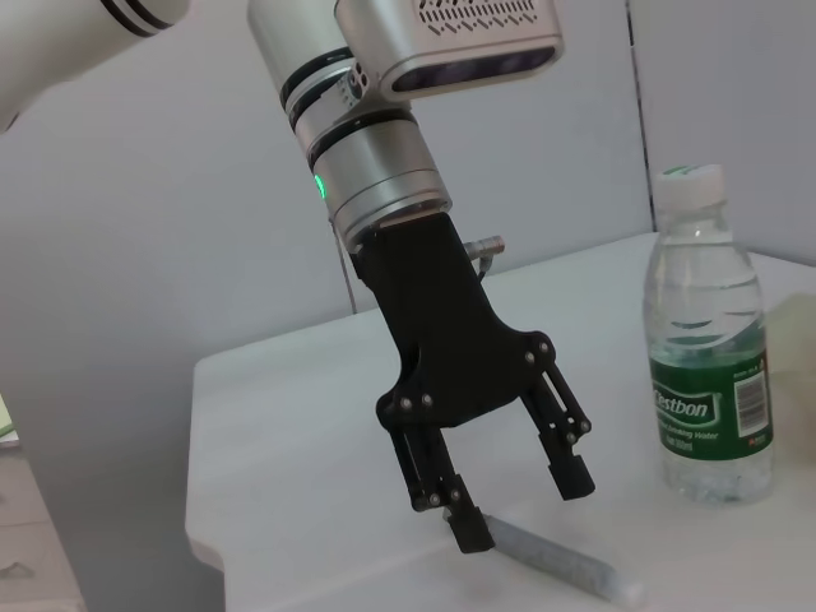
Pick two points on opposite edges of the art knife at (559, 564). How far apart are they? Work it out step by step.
Physical size ≈ 1.6 cm
Edge pixels: (554, 577), (568, 547)
Size in the image = √((568 − 554)² + (577 − 547)²) = 33 px
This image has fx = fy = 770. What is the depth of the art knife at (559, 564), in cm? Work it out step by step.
Distance = focal length × physical size ÷ size in the image = 770 × 1.6 ÷ 33 = 37.3 cm
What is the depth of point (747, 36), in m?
0.744
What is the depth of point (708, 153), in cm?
85.7
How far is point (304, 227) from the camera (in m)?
0.890
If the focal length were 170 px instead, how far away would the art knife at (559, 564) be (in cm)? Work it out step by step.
Distance = focal length × physical size ÷ size in the image = 170 × 1.6 ÷ 33 = 8.2 cm
